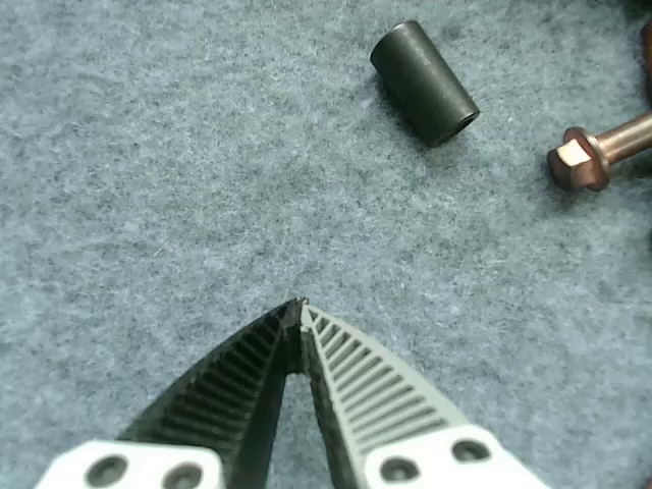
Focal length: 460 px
Along the camera's viewing axis, pixel column 205, row 167 is 6 inches out.
The camera sees pixel column 559, row 440 at a depth of 5 inches.
Pixel column 129, row 269 sits 6 inches from the camera.
Seen from the camera, pixel column 499, row 215 lies at a depth of 6 inches.
Judging by eye, pixel column 423, row 114 is 5 inches from the camera.
The camera sees pixel column 548, row 101 at a depth of 6 inches.
Seen from the camera, pixel column 122, row 363 lies at a depth of 5 inches.
